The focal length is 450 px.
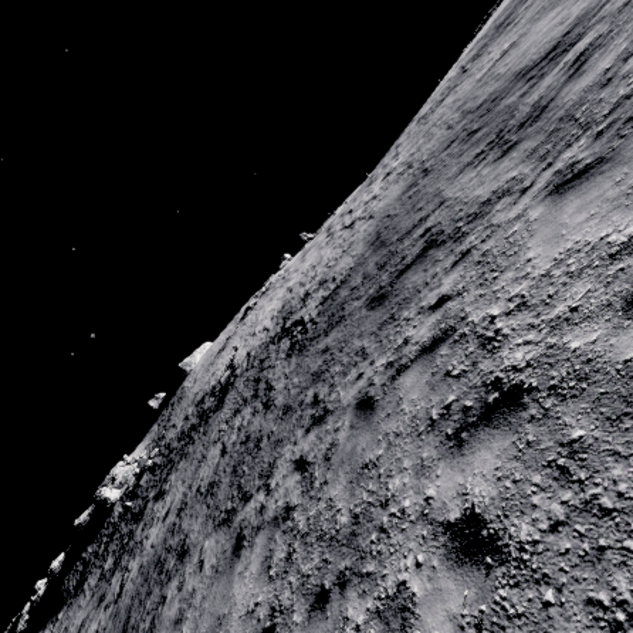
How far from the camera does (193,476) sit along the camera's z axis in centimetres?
1831

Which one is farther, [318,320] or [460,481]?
[318,320]

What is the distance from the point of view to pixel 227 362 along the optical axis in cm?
3554

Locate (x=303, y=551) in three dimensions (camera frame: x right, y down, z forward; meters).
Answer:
(-0.20, 2.97, 6.15)

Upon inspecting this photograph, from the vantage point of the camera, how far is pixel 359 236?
17905 millimetres

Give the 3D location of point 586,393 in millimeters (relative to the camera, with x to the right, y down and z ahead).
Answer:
(1667, 460, 3037)

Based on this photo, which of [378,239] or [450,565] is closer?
[450,565]

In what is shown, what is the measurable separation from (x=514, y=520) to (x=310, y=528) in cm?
392

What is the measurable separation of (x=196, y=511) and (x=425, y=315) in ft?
35.1

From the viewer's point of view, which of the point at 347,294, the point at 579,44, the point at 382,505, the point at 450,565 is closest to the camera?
the point at 450,565

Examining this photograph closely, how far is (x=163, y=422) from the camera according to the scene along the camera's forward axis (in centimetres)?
4603

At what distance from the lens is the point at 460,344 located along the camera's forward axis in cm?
526

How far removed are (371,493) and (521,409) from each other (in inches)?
88.3

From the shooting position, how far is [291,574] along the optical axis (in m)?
6.08

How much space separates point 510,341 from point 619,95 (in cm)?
375

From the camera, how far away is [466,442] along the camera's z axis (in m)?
4.01

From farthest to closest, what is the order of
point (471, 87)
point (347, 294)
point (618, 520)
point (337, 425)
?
point (471, 87), point (347, 294), point (337, 425), point (618, 520)

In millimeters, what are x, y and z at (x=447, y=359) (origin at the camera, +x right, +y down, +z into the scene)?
(1452, 455, 5305)

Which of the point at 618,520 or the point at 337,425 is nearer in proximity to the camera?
the point at 618,520

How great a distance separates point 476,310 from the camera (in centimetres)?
549

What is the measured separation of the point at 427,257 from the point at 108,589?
70.8 feet

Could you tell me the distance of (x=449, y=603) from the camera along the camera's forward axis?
3.17 m

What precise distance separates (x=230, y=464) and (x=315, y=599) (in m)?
9.70
